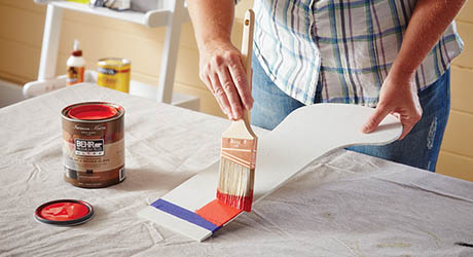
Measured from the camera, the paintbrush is 1.23 meters away.
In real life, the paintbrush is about 0.29 meters long.
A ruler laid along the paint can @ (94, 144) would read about 0.13 meters.
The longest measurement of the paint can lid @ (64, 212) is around 0.08 meters.
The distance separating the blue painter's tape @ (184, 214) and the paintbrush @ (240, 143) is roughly 0.13 meters.
